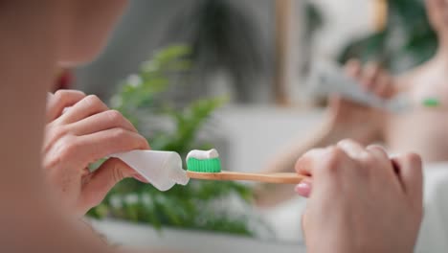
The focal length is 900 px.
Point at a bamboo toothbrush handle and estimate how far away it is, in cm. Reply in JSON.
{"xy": [249, 176], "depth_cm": 72.4}
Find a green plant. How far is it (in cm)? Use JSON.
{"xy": [175, 139], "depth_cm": 140.8}
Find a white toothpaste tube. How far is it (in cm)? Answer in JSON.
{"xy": [156, 167], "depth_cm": 72.1}
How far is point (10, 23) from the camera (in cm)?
54.0
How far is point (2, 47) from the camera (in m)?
0.539
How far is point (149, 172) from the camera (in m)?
0.721
